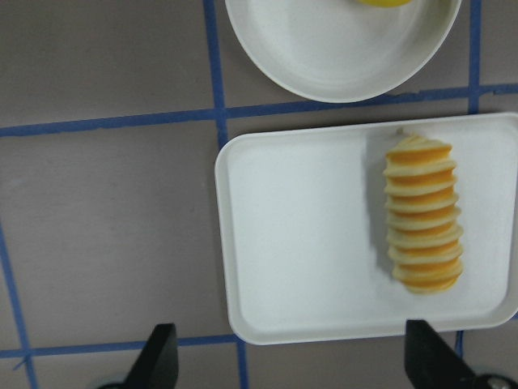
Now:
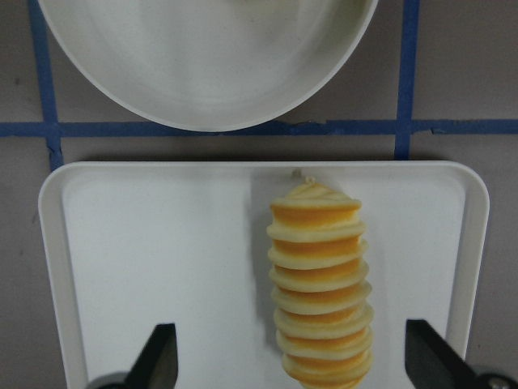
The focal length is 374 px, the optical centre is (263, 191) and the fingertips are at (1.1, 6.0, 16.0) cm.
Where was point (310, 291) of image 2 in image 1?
[422, 211]
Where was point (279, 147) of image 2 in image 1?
[386, 112]
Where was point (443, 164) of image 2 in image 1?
[505, 115]
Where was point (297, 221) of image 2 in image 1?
[411, 161]
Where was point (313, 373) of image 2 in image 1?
[423, 275]
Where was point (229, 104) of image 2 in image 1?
[353, 83]
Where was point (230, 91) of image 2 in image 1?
[352, 74]
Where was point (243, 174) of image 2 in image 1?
[361, 135]
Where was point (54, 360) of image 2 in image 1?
[215, 298]
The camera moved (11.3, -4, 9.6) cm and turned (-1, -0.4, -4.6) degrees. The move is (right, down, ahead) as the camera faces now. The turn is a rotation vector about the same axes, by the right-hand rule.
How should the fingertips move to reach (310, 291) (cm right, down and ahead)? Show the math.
In image 1: (422, 211)
Lens distortion: small
Without the rotation = (422, 211) rotated by (1, 0.4, 4.6) degrees = (423, 217)
Shift in x = 423 - 310 = 113 px
Pixels from centre = 423 - 263 = 160 px
Depth = (focal length · move right - pixels from centre · move ahead) / shift = (374 · 11.3 - 160 · 9.6) / 113 = (4226.2 - 1536) / 113 = 2690.2 / 113 = 23.8 cm
Right of the camera = (x - centre x) · depth / focal length = (310 - 263) · 23.8 / 374 = 3.0 cm
Down from the camera = (y - centre y) · depth / focal length = (291 - 191) · 23.8 / 374 = 6.4 cm
Offset = (right, down, depth) - fingertips = (3.0, 6.4, 23.8) - (1.1, 6.0, 16.0) = (1.9, 0.4, 7.8) cm
If I closed now, would that point be between the fingertips? no
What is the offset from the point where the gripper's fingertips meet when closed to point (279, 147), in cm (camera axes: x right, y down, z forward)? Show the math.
In image 1: (386, 112)
Lens distortion: small
Without the rotation = (386, 112) rotated by (1, 0.4, 4.6) degrees = (396, 115)
Shift in x = 396 - 279 = 117 px
Pixels from centre = 396 - 263 = 133 px
Depth = (focal length · move right - pixels from centre · move ahead) / shift = (374 · 11.3 - 133 · 9.6) / 117 = (4226.2 - 1276.8) / 117 = 2949.4 / 117 = 25.2 cm
Right of the camera = (x - centre x) · depth / focal length = (279 - 263) · 25.2 / 374 = 1.1 cm
Down from the camera = (y - centre y) · depth / focal length = (147 - 191) · 25.2 / 374 = -3.0 cm
Offset = (right, down, depth) - fingertips = (1.1, -3.0, 25.2) - (1.1, 6.0, 16.0) = (0.0, -9.0, 9.2) cm
If I closed now, would that point be between the fingertips? no
